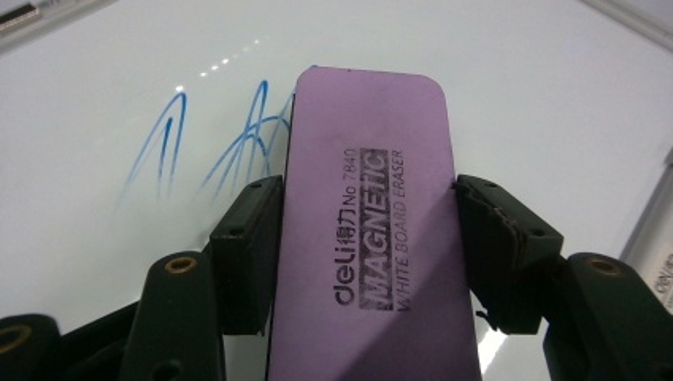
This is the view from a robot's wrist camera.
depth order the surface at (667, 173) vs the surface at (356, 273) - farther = surface at (667, 173)
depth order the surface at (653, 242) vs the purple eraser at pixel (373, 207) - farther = surface at (653, 242)
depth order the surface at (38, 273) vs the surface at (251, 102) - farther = surface at (251, 102)
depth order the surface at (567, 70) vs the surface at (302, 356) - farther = surface at (567, 70)
